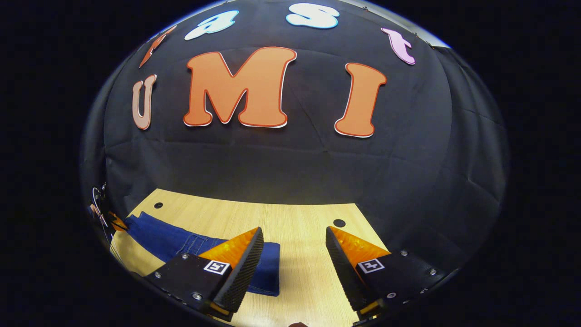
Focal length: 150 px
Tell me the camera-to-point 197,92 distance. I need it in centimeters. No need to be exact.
Around 37 cm
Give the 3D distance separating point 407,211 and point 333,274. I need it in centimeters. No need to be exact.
Around 69 cm
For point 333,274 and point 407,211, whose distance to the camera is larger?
Point 407,211
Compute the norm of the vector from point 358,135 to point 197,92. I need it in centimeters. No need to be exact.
Around 62 cm
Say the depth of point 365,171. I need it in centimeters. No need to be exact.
Around 60 cm
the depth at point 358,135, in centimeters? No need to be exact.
Around 50 cm
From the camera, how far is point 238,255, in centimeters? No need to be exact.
Around 9 cm
